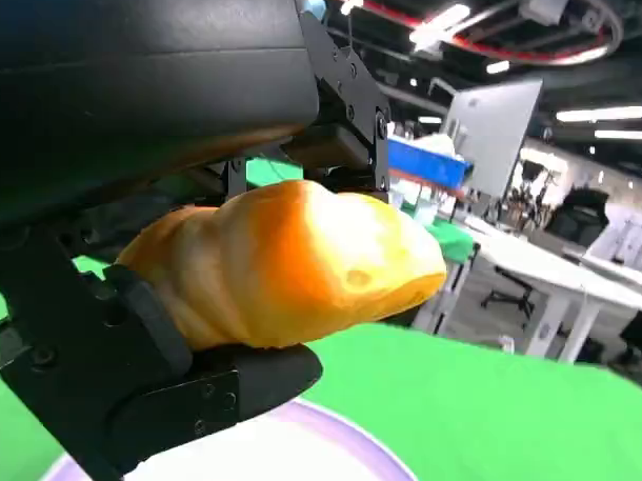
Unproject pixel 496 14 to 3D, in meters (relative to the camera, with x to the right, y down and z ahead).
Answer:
(2.146, -2.786, 4.985)

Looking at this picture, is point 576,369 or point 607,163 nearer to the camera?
point 576,369

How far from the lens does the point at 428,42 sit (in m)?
5.75

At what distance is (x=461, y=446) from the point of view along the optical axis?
12.85 inches

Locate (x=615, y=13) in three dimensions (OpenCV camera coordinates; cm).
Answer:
(276.2, -214.6, 380.0)

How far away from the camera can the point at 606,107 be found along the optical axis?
4.93m

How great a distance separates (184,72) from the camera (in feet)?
0.21

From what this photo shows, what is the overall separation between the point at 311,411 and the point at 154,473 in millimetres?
102

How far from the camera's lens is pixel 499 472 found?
310 mm

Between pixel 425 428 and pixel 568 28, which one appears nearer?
pixel 425 428

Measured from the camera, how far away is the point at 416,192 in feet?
3.50

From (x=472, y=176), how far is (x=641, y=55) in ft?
14.77

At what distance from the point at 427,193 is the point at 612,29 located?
15.668ft

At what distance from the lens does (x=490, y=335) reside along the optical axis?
2.39m

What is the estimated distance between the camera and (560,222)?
117.15 inches

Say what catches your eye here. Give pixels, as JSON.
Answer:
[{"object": "bread", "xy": [289, 263]}]

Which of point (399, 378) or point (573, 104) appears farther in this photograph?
point (573, 104)

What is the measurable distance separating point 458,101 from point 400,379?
1.44 m
